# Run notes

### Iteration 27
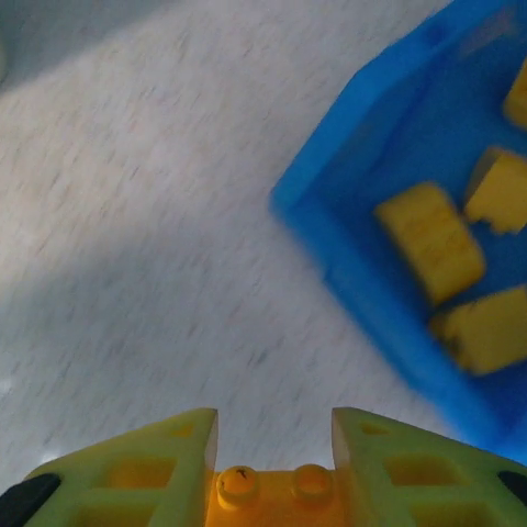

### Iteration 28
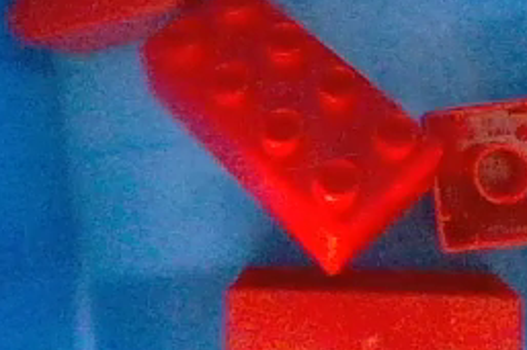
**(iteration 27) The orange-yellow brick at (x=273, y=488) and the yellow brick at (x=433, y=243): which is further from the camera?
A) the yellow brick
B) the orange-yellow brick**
A

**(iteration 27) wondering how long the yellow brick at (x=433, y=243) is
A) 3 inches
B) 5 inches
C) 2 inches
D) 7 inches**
C

